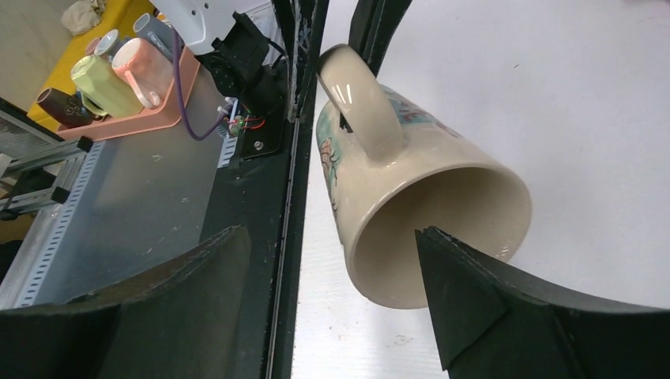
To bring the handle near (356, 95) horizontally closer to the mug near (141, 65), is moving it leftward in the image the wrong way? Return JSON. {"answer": "no"}
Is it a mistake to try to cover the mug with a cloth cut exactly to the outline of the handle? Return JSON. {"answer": "yes"}
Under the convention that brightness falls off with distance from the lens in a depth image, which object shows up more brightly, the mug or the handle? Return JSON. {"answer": "the handle"}
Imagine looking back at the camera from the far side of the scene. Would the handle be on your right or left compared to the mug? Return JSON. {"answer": "left"}
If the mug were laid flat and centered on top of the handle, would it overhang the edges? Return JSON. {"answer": "yes"}
